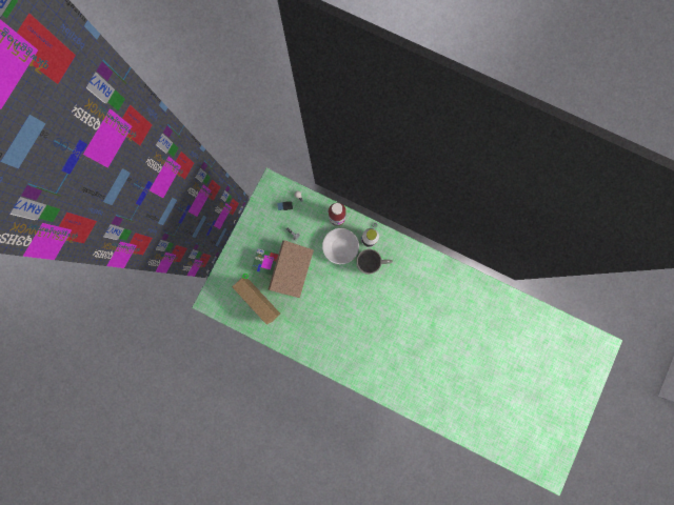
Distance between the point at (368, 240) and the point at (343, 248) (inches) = 4.2
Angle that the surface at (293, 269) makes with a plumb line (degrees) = 60
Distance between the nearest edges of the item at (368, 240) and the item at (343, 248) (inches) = 0.5
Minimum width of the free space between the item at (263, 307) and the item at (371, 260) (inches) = 10.8
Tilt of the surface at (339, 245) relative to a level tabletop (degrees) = 1
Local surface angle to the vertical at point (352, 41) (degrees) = 0
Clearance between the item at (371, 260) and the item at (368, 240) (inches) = 0.5
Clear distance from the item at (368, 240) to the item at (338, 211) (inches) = 2.8
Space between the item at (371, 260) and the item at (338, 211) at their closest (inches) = 4.3
